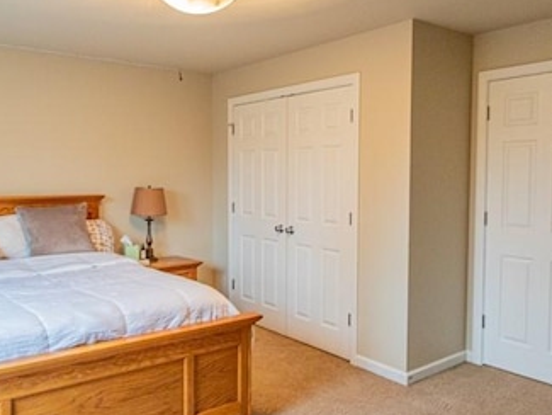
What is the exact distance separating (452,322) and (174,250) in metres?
2.42

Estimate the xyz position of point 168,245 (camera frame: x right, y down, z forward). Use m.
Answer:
(-0.98, 0.35, 4.78)

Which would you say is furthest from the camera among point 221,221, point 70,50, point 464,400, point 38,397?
point 221,221

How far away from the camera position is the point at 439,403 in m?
3.12

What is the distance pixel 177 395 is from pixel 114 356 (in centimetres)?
40

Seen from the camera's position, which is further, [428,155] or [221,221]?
[221,221]

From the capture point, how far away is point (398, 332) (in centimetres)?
343

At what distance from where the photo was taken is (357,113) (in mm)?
3627

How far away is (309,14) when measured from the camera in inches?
123

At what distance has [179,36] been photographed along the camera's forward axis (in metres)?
3.60

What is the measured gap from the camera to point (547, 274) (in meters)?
3.44

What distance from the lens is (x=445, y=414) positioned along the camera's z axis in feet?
9.79

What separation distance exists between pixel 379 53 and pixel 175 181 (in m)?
2.20

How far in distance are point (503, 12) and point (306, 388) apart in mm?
2510

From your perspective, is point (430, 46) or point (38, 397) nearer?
point (38, 397)

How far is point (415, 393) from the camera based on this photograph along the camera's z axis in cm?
326

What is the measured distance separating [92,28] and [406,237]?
7.89 feet

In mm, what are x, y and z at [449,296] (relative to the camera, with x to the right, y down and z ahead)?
(1156, 600, 3681)

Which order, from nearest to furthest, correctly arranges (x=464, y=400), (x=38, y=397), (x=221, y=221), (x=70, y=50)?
(x=38, y=397) < (x=464, y=400) < (x=70, y=50) < (x=221, y=221)

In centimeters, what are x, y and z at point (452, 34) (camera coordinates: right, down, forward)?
(114, -113, 355)

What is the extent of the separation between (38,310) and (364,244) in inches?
84.8

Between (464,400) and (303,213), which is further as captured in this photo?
(303,213)

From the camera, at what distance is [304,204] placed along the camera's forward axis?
4089 mm
